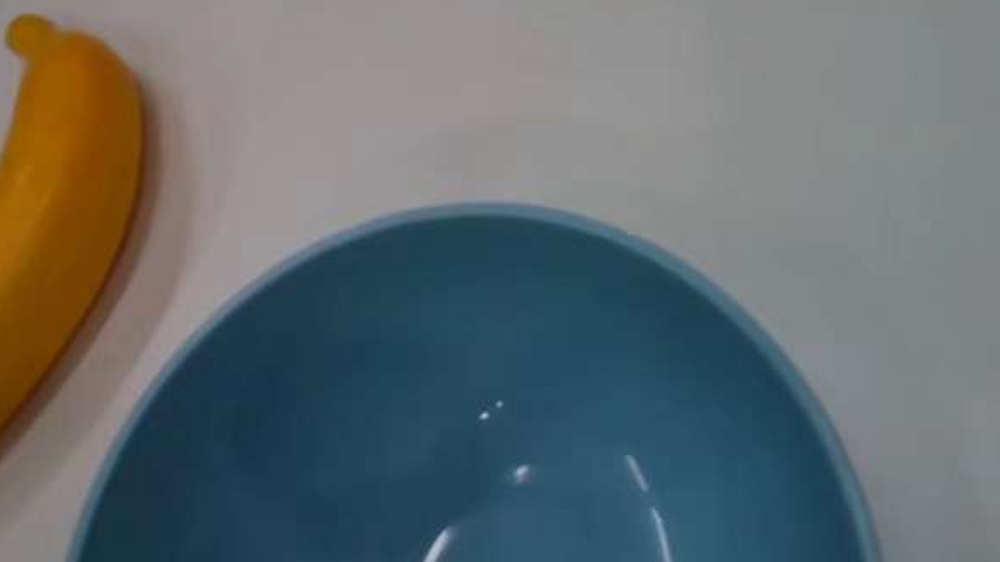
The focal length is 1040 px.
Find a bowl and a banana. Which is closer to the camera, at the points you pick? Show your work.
Bowl: at (483, 431), depth ≈ 24.4 cm
Banana: at (42, 224), depth ≈ 28.8 cm
Depths: 24.4 < 28.8
Answer: bowl
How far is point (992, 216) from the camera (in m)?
0.246
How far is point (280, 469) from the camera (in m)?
0.230
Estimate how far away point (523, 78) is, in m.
0.301
